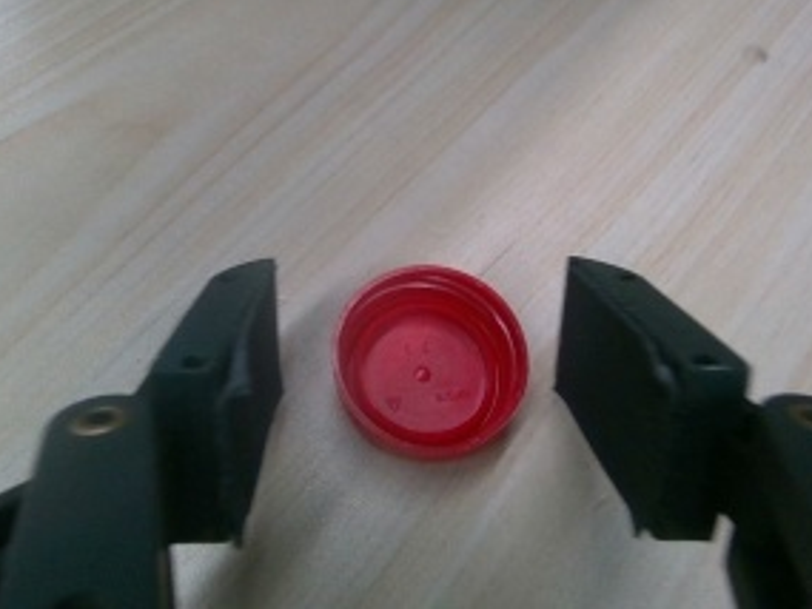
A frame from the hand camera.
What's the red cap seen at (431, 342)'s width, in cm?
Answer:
3.3 cm.
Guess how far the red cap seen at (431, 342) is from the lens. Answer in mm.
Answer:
116 mm.
